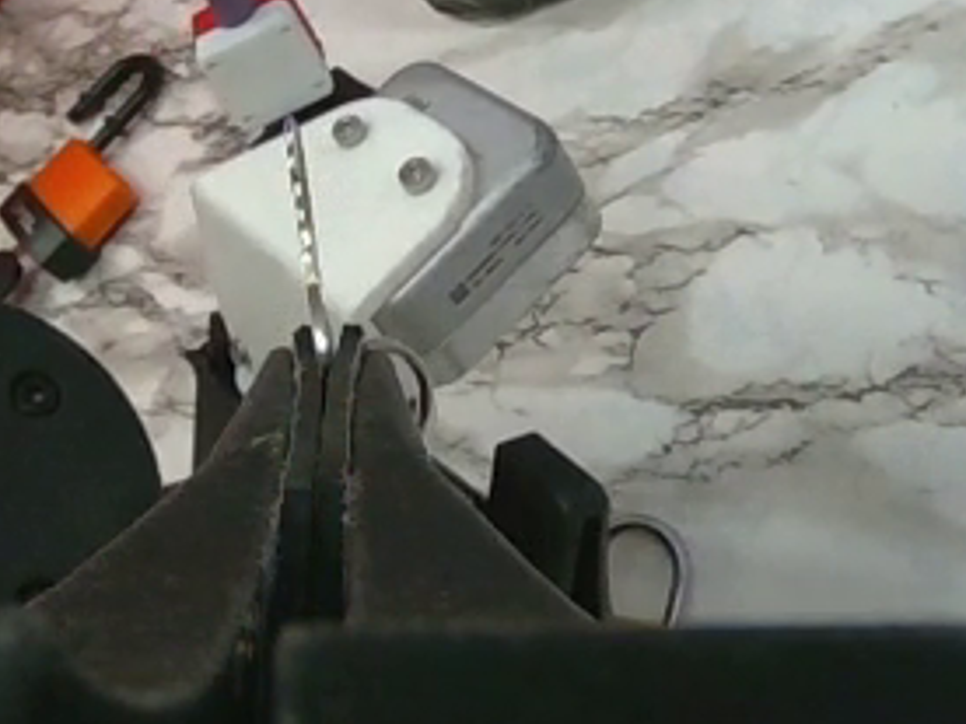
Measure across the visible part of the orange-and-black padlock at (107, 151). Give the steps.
Real size ≈ 9.1 cm
Edge pixels: (28, 260), (166, 71)
Apparent size = √((166 − 28)² + (260 − 71)²) = 234 px
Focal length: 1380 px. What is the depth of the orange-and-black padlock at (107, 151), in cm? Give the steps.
Distance from the camera = focal length × real size ÷ apparent size = 1380 × 9.1 ÷ 234 = 53.7 cm
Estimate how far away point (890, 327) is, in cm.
34.5
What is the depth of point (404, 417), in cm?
12.2
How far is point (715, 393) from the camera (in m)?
0.361
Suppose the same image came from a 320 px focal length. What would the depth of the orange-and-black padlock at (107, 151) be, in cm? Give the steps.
Distance from the camera = focal length × real size ÷ apparent size = 320 × 9.1 ÷ 234 = 12.4 cm
